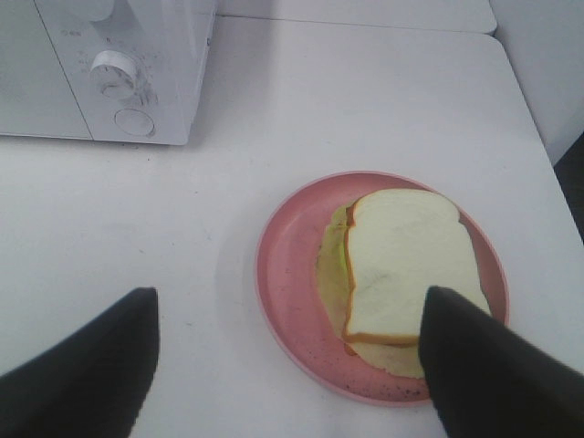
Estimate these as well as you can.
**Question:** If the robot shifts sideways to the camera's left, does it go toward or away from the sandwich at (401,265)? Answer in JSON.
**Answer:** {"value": "away from"}

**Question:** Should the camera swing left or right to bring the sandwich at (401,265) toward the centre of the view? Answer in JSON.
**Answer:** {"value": "right"}

